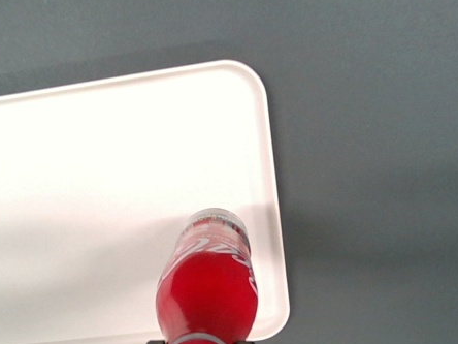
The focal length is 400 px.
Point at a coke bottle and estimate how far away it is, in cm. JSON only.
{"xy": [206, 287], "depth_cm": 18.6}
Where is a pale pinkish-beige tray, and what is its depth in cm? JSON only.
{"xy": [41, 206], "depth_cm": 37.7}
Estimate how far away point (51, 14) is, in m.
0.329
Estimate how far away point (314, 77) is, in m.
0.340
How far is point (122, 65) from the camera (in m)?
0.340
